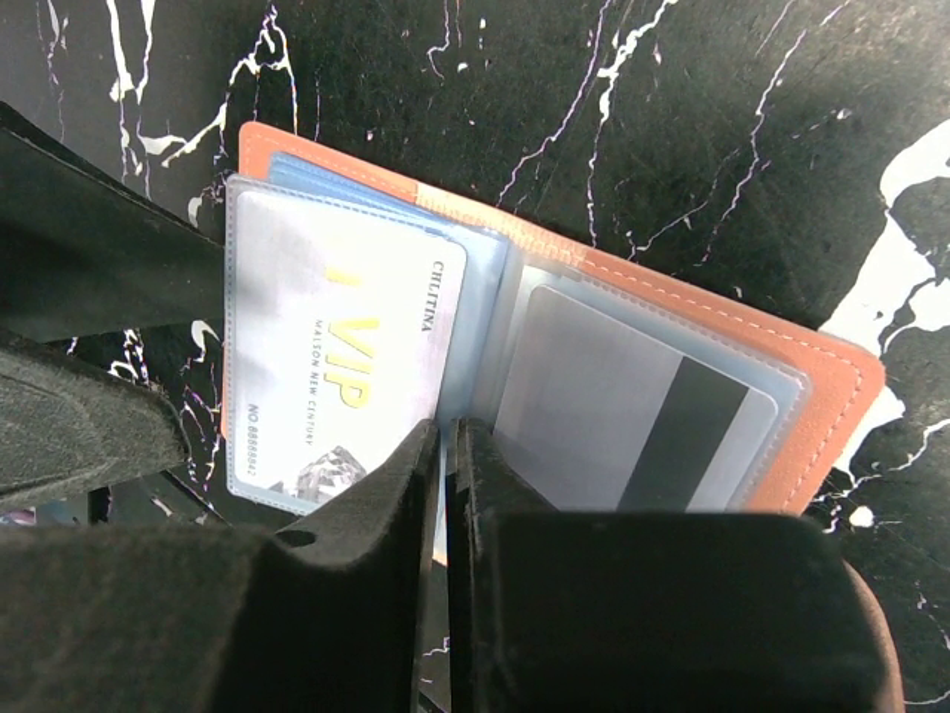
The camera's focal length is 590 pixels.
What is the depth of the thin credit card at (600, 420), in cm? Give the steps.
Real size ~ 5.2 cm
Edge pixels: (508, 375), (733, 485)
Apparent size = sqrt((733 - 508)**2 + (485 - 375)**2) = 250 px
Depth = focal length * real size / apparent size = 590 * 5.2 / 250 = 12.3 cm
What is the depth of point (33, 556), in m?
0.032
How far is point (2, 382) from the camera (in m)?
0.086
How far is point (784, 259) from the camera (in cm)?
10.7
